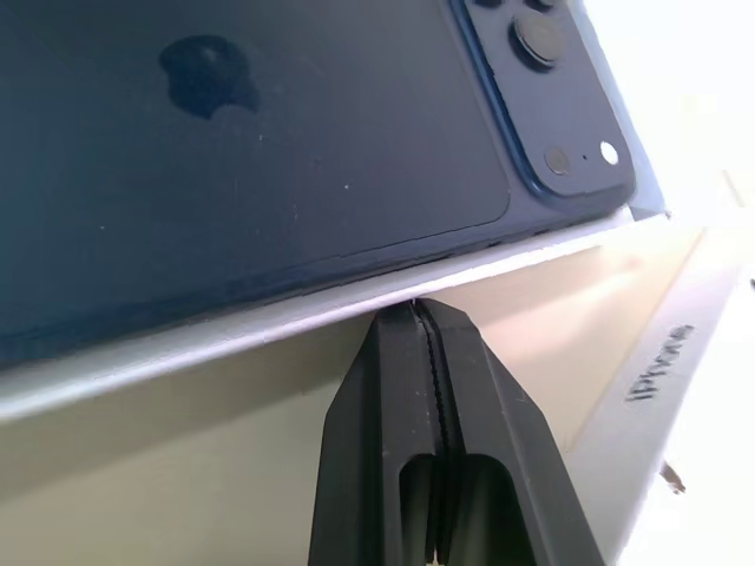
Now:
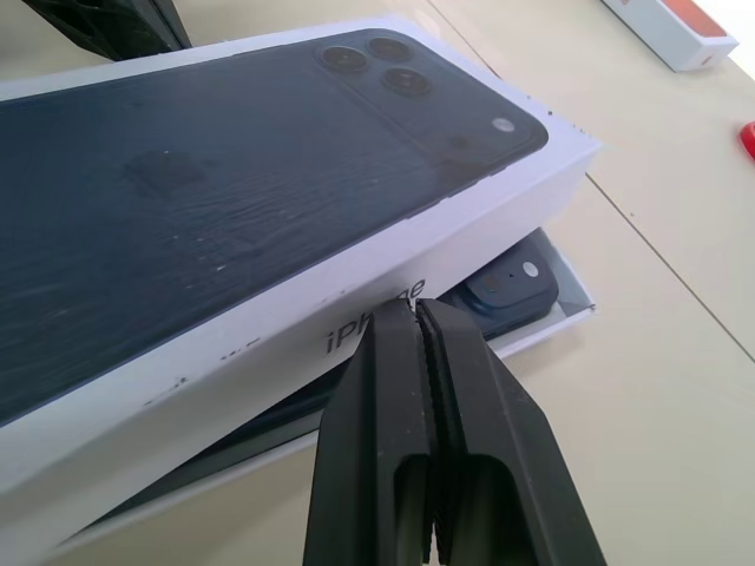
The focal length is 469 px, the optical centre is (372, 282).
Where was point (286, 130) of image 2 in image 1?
out of view
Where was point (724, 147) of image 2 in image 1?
out of view
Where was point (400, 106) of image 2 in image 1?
out of view
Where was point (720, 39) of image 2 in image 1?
out of view
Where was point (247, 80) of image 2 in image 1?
out of view
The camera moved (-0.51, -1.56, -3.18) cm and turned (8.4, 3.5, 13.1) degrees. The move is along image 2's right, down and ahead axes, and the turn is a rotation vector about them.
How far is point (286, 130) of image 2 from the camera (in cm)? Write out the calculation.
Same point in image 1: out of view, so can't triangulate
Depth by eye ≈ 11.1 cm
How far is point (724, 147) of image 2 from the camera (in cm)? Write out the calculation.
Same point in image 1: out of view, so can't triangulate
Depth by eye ≈ 35.1 cm
